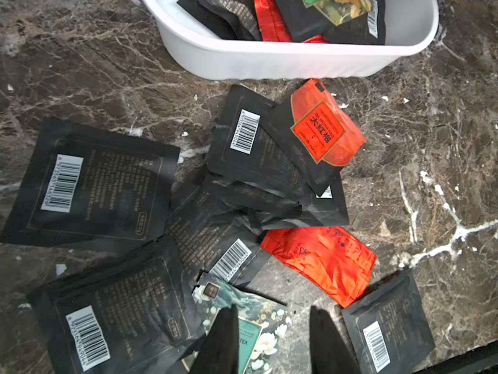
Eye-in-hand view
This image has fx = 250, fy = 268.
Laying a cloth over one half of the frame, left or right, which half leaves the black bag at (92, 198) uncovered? right
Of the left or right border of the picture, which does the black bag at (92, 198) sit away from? right
